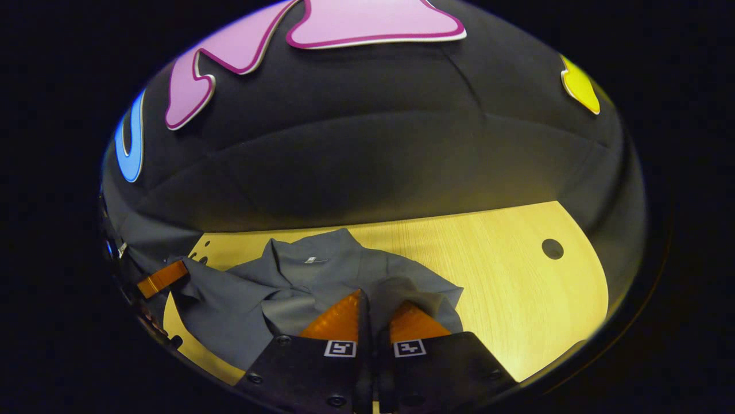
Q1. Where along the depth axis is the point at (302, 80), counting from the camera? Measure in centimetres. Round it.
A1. The camera is 12 centimetres from the point at (302, 80).

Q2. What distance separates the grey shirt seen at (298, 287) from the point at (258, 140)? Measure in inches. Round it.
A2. Around 10 inches, point to point.

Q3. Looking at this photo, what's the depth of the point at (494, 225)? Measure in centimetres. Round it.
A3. It's 29 centimetres away.

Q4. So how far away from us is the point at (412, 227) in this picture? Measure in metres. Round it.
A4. Somewhere near 0.33 metres.

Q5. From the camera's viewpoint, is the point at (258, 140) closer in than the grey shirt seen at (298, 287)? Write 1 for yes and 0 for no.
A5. 1

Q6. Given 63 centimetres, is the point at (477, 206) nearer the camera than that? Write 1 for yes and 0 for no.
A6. 1

